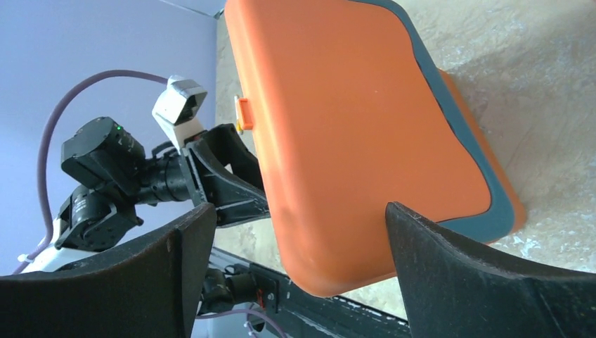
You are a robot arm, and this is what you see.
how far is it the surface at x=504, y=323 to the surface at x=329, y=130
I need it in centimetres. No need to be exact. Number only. 13
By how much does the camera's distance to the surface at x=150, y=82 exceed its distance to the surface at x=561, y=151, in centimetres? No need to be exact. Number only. 57
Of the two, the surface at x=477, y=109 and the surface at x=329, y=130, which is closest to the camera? surface at x=329, y=130
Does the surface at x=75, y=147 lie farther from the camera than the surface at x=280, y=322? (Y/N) N
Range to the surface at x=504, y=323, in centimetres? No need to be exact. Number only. 6
